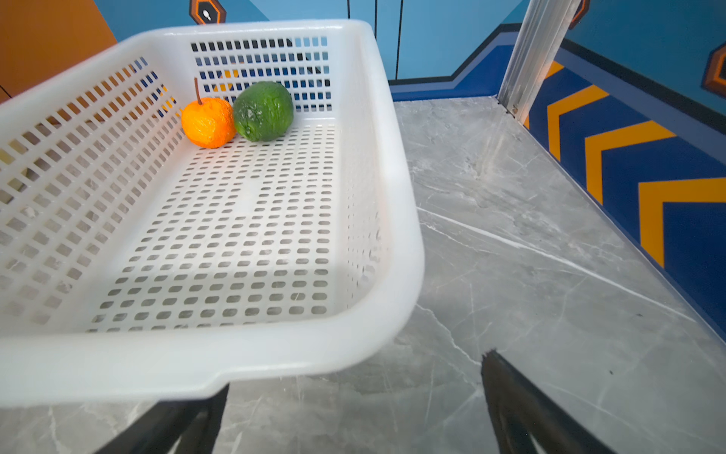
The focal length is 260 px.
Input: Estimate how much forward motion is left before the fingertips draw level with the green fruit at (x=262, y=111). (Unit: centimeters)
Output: 24.9
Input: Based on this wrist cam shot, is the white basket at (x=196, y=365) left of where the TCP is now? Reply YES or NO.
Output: YES
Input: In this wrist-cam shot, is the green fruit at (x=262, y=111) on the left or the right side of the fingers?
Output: left
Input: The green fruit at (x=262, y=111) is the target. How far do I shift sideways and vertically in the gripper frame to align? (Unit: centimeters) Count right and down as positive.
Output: (-10.1, -6.0)
